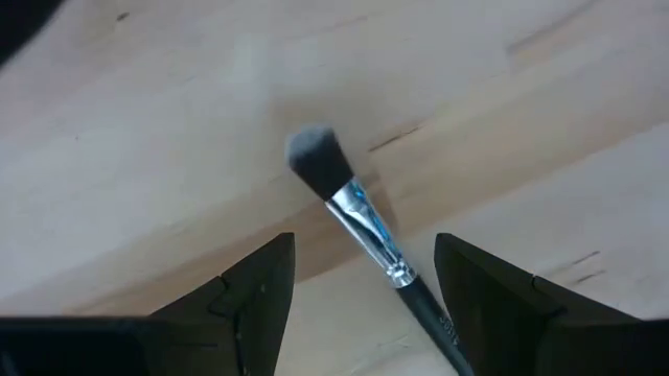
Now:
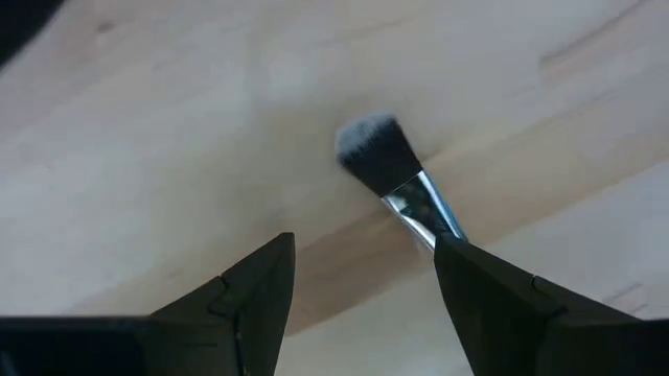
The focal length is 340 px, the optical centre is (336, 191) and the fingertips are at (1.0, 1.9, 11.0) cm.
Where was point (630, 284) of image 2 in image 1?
[590, 252]
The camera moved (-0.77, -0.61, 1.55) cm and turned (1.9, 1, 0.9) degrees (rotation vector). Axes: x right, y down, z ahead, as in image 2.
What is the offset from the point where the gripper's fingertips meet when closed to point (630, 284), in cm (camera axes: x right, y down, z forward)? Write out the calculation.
Same point in image 1: (590, 252)
Lens distortion: small
With the camera's turn undone = (590, 252) rotated by (-1.9, -1, -0.9) degrees = (583, 259)
Shift in x = 583 - 630 = -47 px
Pixels from centre = 583 - 336 = 247 px
Depth = (focal length × move right - pixels from centre × move ahead) / shift = (340 × (-0.77) - 247 × 1.55) / (-47) = (-261.8 - 382.85) / (-47) = -644.65 / (-47) = 13.7 cm
Right of the camera ≈ 12.0 cm
Down from the camera ≈ 3.8 cm
From the fingertips = (right, down, depth) - fingertips = (12.0, 3.8, 13.7) - (1.0, 1.9, 11.0) = (11.0, 1.9, 2.7) cm
Between the fingers? no
